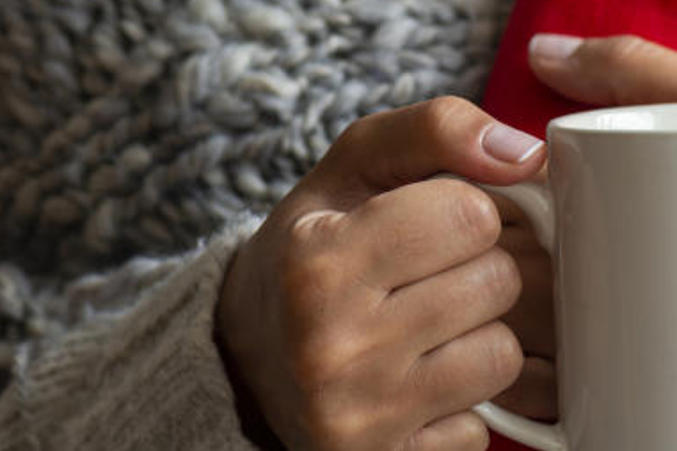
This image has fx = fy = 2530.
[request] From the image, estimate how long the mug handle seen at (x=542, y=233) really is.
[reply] 6.4 centimetres.
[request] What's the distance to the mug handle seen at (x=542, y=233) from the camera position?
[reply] 61.1 centimetres.
